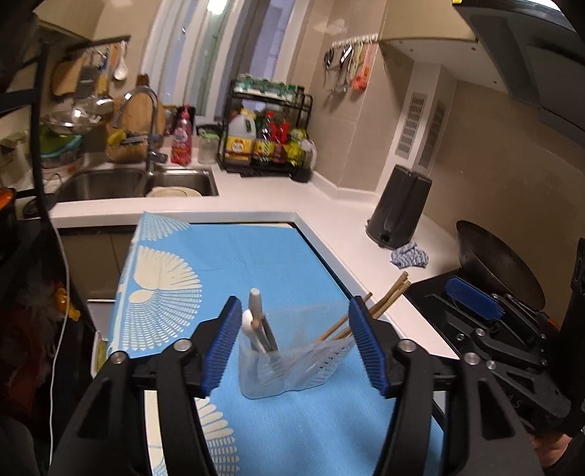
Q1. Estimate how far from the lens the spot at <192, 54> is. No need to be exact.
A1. The camera is separated from the spot at <192, 54> by 818 mm.

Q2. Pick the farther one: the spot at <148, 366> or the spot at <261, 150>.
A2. Looking at the spot at <148, 366> and the spot at <261, 150>, the one further back is the spot at <261, 150>.

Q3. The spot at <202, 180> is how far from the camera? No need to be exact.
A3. Along the camera's viewing axis, the spot at <202, 180> is 938 mm out.

